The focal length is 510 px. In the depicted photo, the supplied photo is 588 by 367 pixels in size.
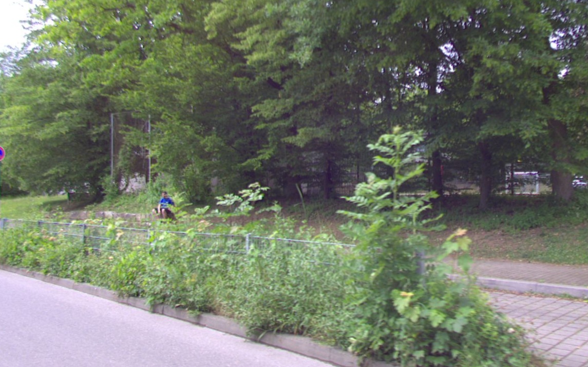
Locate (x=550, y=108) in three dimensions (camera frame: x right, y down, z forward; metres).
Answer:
(5.24, -1.50, 9.95)

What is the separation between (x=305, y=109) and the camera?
1594cm

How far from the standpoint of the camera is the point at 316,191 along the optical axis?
70.3 feet

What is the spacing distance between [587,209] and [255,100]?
33.7 ft

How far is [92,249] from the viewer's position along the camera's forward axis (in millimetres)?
9773

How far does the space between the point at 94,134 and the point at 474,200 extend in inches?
753

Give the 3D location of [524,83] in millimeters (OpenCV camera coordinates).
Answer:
(4320, -1818, 9174)

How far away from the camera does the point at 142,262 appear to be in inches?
291

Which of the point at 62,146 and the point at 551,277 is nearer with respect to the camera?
the point at 551,277

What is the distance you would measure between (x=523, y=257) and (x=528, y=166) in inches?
110

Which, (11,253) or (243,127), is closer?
(11,253)

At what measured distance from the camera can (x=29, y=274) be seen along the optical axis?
415 inches

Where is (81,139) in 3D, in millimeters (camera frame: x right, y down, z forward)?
(-11403, -2320, 29416)

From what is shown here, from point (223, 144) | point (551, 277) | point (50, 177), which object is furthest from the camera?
point (50, 177)

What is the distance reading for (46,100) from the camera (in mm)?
27312

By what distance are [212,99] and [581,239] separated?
12.8 meters

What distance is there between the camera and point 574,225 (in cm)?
1106

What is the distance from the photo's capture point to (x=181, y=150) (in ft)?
57.8

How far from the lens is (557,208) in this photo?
39.8ft

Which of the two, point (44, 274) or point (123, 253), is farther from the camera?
point (44, 274)

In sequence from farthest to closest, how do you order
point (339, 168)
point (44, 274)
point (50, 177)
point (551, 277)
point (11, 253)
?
point (50, 177) → point (339, 168) → point (11, 253) → point (44, 274) → point (551, 277)

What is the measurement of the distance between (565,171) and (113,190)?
21222mm

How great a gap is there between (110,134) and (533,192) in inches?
848
